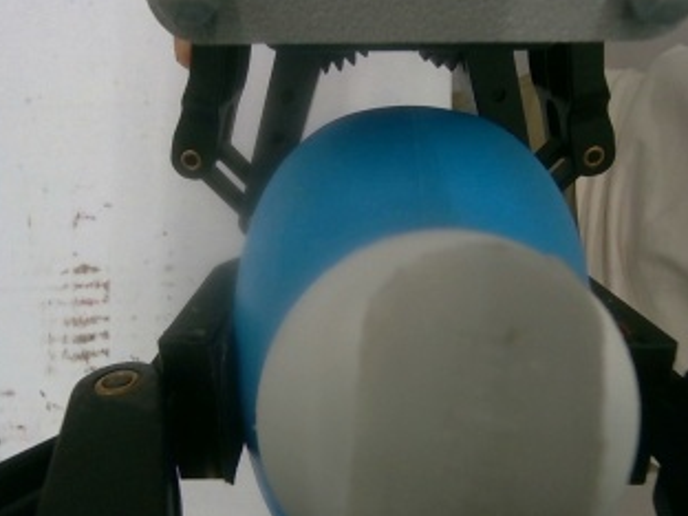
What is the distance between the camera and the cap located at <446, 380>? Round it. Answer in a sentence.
In this image, the depth of the cap located at <446, 380> is roughly 2 inches.

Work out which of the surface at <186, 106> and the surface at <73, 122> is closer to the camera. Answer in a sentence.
Weighing the surface at <186, 106> against the surface at <73, 122> for camera distance, the nearer is the surface at <186, 106>.

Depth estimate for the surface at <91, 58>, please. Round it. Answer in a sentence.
Relative to the camera, the surface at <91, 58> sits at a depth of 12 inches.

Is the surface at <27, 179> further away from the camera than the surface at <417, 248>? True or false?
True

